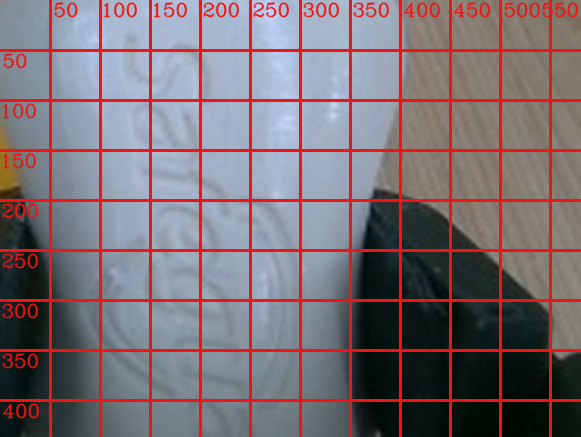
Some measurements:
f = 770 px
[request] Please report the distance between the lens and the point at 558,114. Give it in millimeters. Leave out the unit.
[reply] 215
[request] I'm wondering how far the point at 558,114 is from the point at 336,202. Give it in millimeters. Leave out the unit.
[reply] 143
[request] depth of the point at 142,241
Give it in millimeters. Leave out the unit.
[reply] 81
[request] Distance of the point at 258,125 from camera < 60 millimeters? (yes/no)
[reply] No.
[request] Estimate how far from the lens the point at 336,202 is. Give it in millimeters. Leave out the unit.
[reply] 89
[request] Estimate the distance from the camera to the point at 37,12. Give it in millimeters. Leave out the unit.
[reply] 79
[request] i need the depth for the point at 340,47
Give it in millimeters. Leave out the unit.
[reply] 86
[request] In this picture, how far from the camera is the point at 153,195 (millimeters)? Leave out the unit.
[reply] 81
